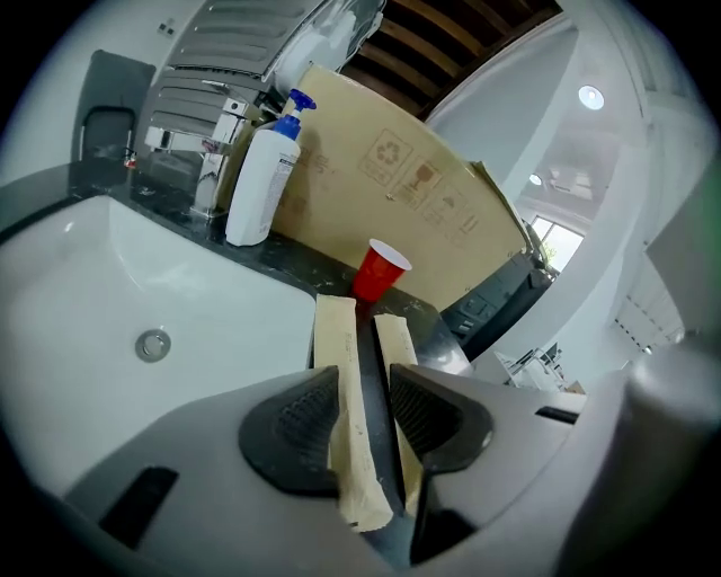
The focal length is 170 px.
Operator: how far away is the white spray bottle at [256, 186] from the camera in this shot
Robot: 17.0cm
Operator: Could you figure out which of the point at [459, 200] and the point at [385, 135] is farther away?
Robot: The point at [459, 200]
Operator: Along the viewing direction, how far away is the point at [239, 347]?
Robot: 11.2cm
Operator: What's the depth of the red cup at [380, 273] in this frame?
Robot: 23.2cm
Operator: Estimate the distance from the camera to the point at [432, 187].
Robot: 23.4cm
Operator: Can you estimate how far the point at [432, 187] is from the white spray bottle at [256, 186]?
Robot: 24.9cm
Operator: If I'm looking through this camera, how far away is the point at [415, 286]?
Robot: 36.1cm
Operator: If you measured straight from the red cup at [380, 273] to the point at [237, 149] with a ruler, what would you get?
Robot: 27.2cm
